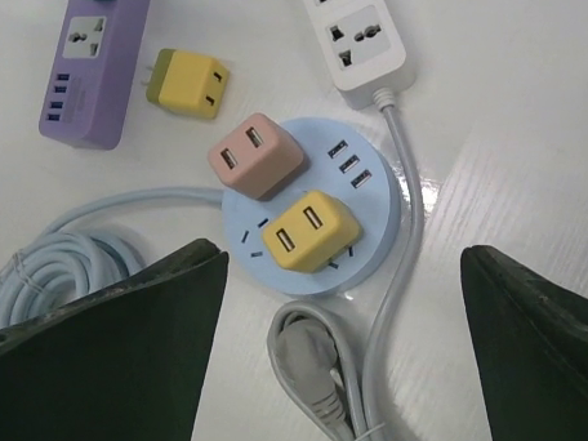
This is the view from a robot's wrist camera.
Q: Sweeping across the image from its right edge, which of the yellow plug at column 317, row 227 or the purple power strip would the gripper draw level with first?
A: the yellow plug
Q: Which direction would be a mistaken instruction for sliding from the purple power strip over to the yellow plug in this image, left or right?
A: left
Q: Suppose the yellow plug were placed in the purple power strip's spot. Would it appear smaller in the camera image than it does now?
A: yes
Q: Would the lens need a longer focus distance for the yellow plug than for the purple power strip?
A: no
